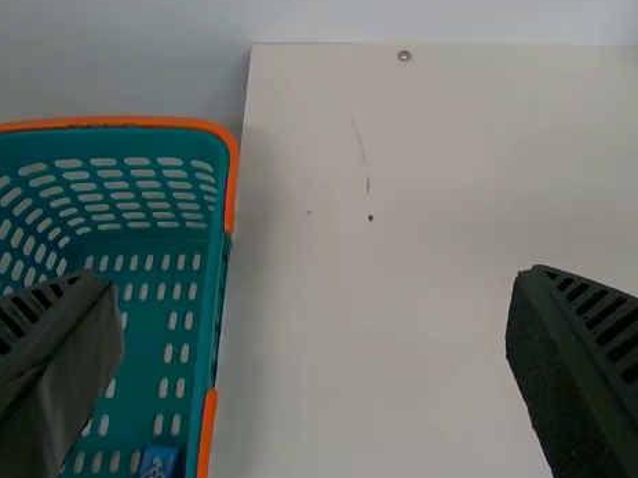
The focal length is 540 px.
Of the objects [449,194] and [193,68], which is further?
[193,68]

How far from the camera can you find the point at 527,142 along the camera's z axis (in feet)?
1.735

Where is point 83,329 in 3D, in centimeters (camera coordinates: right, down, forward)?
(-4.2, 1.6, 10.0)

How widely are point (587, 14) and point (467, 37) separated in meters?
0.127

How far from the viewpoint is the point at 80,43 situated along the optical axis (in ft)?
2.027

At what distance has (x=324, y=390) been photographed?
0.430 m

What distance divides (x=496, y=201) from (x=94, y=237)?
462 mm

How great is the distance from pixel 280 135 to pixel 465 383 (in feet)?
0.976

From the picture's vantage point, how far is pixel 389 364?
1.433ft

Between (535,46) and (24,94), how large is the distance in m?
0.625

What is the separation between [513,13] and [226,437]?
50.2 centimetres

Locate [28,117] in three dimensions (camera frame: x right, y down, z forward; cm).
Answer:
(-38.5, -16.1, 73.2)

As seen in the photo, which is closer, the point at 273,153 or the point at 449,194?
the point at 449,194

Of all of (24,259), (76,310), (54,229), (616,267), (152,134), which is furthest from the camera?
(54,229)

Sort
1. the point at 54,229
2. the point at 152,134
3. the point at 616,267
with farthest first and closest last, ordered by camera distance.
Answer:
the point at 54,229
the point at 152,134
the point at 616,267

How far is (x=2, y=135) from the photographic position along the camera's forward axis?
0.508 m

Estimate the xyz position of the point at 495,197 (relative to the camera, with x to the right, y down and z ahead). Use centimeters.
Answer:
(16.8, -3.9, 50.2)

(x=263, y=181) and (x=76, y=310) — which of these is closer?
(x=76, y=310)

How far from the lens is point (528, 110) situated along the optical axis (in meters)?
0.547

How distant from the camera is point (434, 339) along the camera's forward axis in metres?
0.443

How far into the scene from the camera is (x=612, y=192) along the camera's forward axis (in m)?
0.497

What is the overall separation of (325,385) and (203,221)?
27.0cm

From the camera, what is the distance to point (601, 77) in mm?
562
